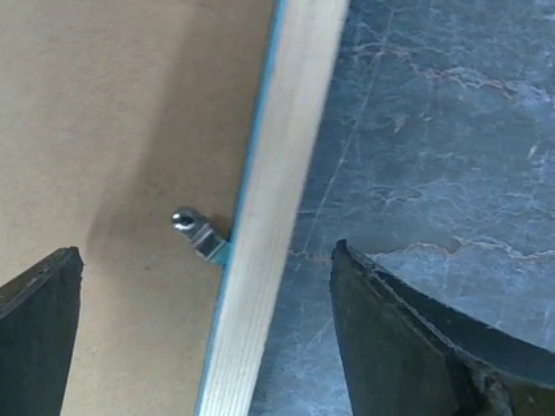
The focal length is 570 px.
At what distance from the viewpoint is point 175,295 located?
16.8 cm

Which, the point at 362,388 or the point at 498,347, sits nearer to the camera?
the point at 498,347

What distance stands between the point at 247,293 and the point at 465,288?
0.229ft

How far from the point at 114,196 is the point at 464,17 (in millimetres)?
104

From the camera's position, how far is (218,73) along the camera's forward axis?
0.477 ft

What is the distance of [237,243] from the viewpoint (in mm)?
155

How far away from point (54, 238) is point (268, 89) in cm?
7.3

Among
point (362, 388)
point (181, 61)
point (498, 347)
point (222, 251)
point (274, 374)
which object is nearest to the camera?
point (498, 347)

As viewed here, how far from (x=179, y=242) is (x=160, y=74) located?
1.87 inches

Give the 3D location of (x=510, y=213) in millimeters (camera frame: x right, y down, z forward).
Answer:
(68, 1, 177)

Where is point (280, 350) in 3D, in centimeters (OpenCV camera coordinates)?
(0.0, 4.6, 18.8)

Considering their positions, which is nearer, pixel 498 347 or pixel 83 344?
pixel 498 347

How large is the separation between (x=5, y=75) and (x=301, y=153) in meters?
0.079

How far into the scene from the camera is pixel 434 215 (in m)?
0.175

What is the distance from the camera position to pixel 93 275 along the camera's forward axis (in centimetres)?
16.2

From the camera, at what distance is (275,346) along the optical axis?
0.187 meters

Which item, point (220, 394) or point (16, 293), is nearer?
point (16, 293)

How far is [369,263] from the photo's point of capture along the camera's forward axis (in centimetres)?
13.2

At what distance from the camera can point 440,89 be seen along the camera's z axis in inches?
6.30

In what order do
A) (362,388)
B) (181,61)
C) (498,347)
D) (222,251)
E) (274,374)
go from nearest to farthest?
(498,347)
(362,388)
(181,61)
(222,251)
(274,374)

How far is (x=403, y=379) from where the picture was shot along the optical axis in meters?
0.097

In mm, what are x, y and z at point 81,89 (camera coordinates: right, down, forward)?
(-51, -31, 141)

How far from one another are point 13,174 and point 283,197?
73 millimetres
